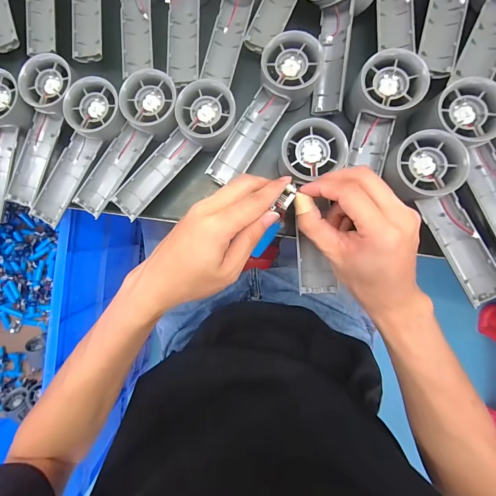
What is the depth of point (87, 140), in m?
0.308
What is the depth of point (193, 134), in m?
0.298
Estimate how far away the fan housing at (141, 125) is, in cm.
31.7
